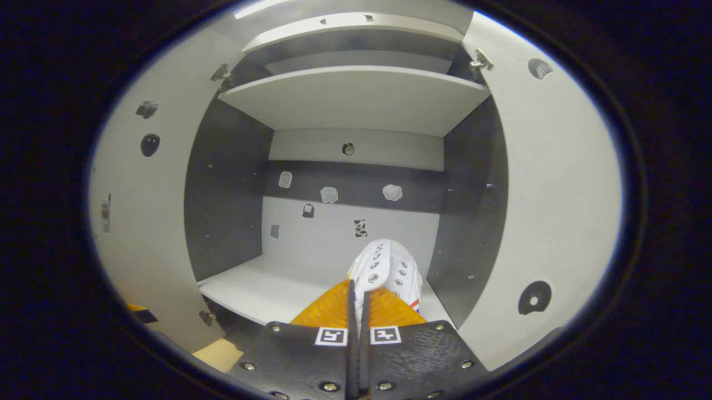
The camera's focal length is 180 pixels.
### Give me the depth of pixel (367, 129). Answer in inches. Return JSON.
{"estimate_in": 17.5}

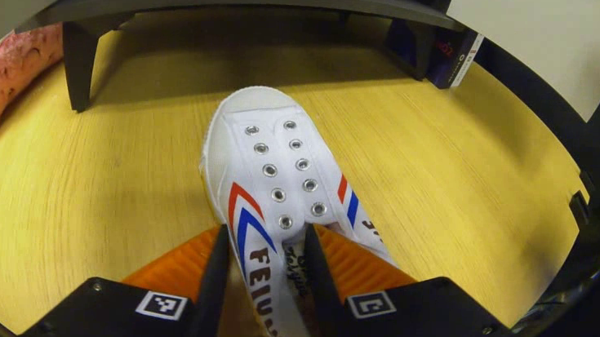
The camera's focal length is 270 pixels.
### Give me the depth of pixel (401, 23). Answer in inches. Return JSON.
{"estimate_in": 13.1}

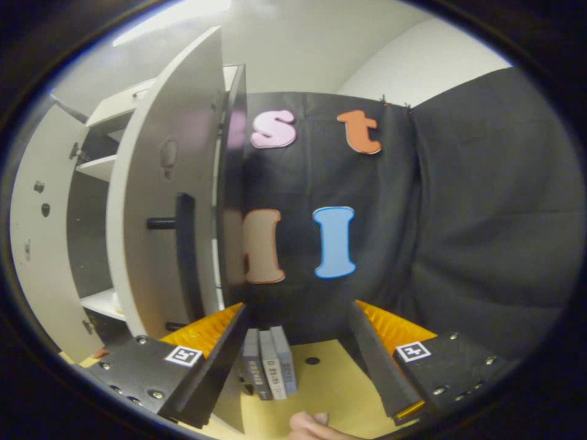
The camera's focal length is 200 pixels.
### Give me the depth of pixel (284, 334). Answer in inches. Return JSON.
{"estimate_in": 18.2}

